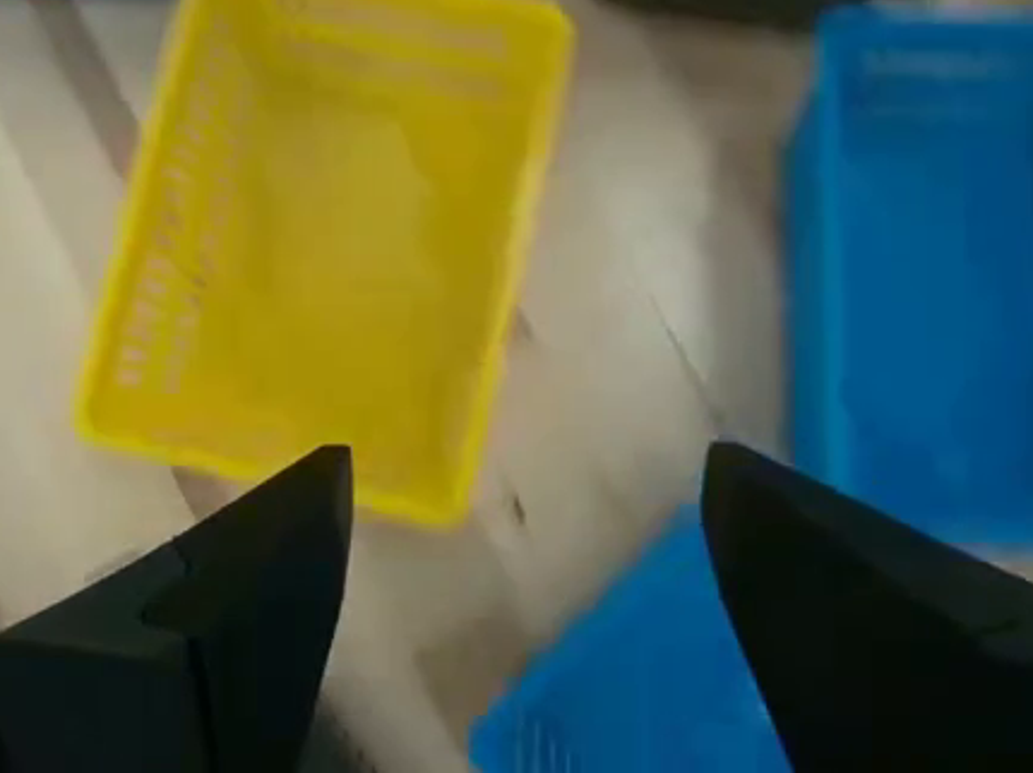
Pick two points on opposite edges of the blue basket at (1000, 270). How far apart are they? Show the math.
Real size ~ 15.5 cm
Opposite edges: (1002, 10), (1002, 548)
Size in pixels = 548 - 10 = 538 px
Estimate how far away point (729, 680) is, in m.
0.26
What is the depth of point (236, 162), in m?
0.28
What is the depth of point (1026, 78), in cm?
24.4
